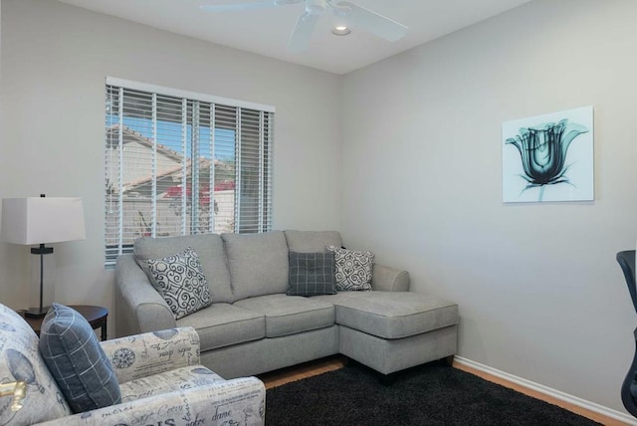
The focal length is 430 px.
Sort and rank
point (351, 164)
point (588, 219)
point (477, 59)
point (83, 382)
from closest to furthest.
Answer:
point (83, 382) → point (588, 219) → point (477, 59) → point (351, 164)

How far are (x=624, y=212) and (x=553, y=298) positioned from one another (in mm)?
696

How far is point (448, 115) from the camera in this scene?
3.51 metres

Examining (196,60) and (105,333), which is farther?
(196,60)

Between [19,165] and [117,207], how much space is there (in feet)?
2.27

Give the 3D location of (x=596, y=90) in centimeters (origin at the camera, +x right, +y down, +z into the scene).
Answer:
(171, -76, 262)

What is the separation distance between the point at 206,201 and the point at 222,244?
0.44 m

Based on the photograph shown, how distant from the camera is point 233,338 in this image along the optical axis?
2.77 metres

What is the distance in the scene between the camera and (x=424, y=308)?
308 centimetres

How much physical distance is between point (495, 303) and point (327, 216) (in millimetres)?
1950

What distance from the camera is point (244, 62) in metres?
3.95

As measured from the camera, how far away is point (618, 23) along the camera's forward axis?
99.3 inches

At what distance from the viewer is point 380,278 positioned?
3.79 metres

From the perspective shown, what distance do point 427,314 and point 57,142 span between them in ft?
9.57

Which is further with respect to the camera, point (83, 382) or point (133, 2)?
point (133, 2)

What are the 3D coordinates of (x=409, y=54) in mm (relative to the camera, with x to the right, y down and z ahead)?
(820, -1430, 3834)

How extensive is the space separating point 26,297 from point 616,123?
3.94 m

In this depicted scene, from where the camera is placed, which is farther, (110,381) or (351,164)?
(351,164)

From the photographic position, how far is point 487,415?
2506mm

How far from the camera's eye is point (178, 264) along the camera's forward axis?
2.99m

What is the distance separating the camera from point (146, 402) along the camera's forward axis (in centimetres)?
138

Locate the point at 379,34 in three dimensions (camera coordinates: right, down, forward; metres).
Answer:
(0.37, -1.09, 2.60)

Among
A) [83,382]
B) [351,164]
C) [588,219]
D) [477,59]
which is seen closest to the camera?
[83,382]
